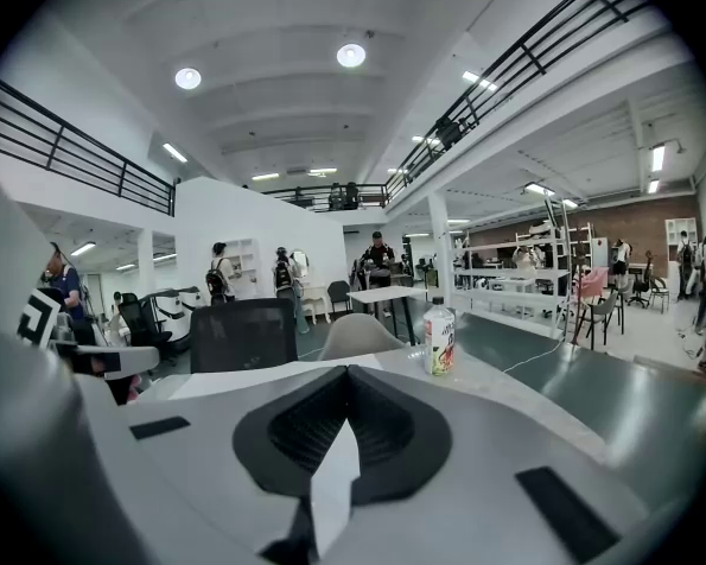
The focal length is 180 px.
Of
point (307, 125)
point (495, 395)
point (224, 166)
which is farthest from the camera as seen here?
point (224, 166)

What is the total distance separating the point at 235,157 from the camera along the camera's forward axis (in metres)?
4.84

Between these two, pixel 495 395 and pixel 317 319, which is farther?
pixel 317 319

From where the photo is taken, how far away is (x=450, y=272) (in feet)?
10.52

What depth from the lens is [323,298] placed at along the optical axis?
3.49 meters

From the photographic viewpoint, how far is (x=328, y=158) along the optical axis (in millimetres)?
5723

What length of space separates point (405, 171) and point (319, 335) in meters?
4.41

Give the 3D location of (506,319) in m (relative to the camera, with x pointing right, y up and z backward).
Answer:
(2.565, -0.622, -2.459)

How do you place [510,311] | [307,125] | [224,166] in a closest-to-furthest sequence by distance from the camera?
[510,311]
[307,125]
[224,166]

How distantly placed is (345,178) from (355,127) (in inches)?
78.55

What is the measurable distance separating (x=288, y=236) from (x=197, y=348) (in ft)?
10.55

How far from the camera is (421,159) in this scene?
3355 millimetres

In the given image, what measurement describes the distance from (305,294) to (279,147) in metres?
5.20

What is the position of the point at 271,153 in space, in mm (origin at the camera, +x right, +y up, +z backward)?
(-2794, 4435, -5080)

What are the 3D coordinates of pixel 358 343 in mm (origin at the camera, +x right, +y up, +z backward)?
(31, -310, -884)

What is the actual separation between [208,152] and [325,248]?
523.4cm

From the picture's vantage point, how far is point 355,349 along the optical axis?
86.8 cm

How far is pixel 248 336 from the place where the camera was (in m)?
0.61

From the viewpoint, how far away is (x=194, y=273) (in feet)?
9.76

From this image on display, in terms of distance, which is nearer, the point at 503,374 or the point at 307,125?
the point at 503,374

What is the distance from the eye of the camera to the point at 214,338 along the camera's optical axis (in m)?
0.58

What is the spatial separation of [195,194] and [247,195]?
1.29 m

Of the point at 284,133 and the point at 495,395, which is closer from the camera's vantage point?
the point at 495,395
